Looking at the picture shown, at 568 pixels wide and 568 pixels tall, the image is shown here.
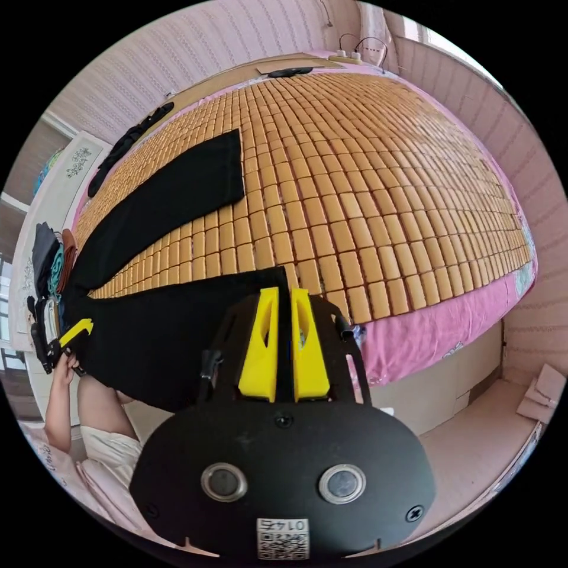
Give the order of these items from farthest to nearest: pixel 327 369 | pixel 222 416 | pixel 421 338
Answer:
1. pixel 421 338
2. pixel 327 369
3. pixel 222 416

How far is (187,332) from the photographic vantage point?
174mm

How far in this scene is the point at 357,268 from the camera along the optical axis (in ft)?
0.481

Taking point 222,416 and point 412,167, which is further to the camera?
point 412,167

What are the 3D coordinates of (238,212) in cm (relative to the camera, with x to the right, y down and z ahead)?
(-5.4, -9.2, 17.9)

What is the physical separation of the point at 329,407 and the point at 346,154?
253 mm

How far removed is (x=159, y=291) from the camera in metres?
0.183

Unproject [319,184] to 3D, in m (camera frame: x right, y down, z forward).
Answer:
(0.039, -0.119, 0.164)

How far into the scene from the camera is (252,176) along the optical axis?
7.17 inches

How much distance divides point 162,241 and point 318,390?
0.262m

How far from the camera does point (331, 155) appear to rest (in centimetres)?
16.7

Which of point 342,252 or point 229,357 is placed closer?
point 229,357

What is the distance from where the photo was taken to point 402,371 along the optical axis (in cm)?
14.0

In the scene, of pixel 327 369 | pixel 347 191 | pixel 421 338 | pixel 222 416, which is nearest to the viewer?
pixel 222 416

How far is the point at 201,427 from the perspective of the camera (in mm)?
39

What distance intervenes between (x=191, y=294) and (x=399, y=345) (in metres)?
0.228

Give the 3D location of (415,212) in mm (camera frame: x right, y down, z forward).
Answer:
(147, -88, 140)

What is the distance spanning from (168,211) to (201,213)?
0.075 metres

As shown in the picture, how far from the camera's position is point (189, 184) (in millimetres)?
202

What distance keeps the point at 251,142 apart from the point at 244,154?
31 mm

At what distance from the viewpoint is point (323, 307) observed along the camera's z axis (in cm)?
9.6

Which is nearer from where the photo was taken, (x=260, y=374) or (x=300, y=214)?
(x=260, y=374)

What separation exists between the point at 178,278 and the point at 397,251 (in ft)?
0.822
